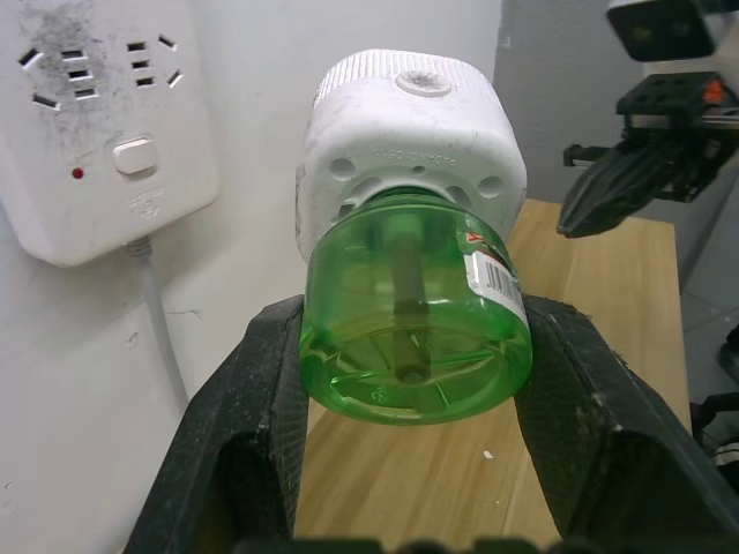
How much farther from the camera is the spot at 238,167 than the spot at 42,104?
That's about 13.3 cm.
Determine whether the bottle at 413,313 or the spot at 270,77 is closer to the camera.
The bottle at 413,313, it seems.
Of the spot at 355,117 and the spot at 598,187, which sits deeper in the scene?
The spot at 598,187, I'd say.
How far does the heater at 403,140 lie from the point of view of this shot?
9.0 cm, roughly.
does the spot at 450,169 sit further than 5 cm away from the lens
yes
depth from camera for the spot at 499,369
Close to 7.9 cm.
